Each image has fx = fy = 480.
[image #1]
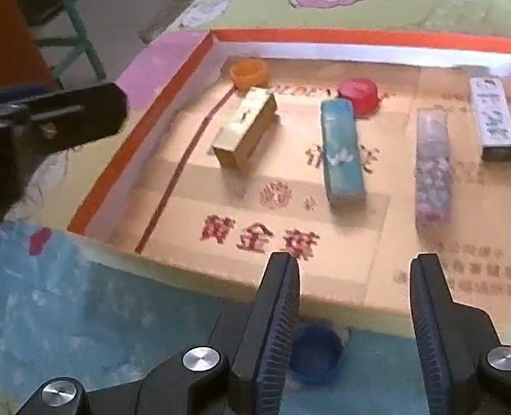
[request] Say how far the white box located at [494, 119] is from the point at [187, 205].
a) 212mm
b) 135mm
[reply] a) 212mm
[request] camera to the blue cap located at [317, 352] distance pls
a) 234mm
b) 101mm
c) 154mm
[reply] a) 234mm
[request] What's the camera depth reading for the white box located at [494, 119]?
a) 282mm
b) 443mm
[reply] a) 282mm
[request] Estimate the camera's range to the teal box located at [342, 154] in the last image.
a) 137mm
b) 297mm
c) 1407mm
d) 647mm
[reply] b) 297mm
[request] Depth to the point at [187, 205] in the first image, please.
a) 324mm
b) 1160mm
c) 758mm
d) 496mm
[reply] a) 324mm
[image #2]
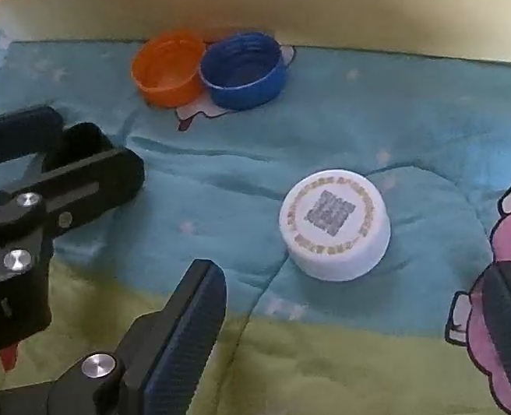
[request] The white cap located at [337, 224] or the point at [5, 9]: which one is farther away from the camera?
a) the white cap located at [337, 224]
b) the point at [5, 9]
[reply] b) the point at [5, 9]
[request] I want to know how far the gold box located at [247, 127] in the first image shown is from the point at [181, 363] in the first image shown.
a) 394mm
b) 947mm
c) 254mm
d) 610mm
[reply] c) 254mm
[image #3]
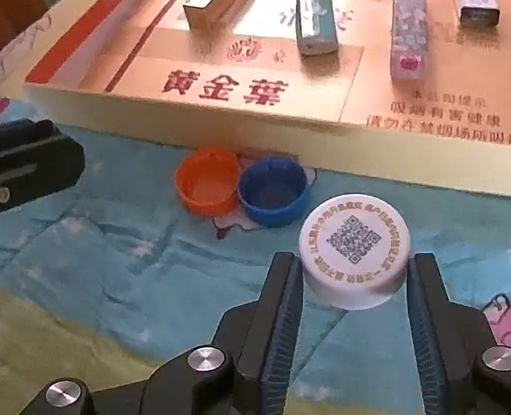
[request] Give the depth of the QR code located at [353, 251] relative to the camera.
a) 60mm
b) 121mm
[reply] b) 121mm
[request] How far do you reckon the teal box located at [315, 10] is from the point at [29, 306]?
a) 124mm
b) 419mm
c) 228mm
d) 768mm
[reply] c) 228mm
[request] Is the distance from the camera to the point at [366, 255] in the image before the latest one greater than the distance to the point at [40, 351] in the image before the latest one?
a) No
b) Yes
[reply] a) No
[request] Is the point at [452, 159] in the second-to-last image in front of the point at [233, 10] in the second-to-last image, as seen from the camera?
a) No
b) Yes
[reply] b) Yes
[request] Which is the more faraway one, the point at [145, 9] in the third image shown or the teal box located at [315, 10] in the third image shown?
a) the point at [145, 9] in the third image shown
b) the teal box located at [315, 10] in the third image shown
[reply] a) the point at [145, 9] in the third image shown
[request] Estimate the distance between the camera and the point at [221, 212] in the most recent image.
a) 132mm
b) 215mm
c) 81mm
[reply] b) 215mm
